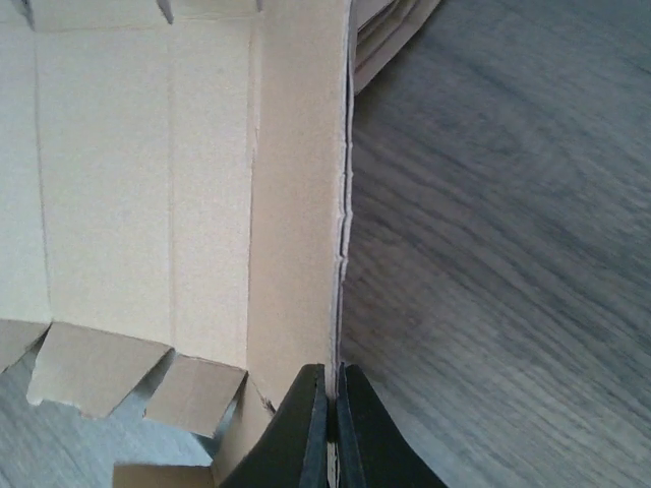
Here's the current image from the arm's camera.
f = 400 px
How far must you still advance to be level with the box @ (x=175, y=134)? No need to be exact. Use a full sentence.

The approach-axis offset between the TCP and the box @ (x=175, y=134) is 14 centimeters.

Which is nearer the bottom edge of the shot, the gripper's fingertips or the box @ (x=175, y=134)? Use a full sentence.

The gripper's fingertips are closer to the bottom edge than the box @ (x=175, y=134).

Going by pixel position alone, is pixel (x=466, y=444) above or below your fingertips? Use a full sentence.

Pixel (x=466, y=444) appears below the fingertips in the photo.

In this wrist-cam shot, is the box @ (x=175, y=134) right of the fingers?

no

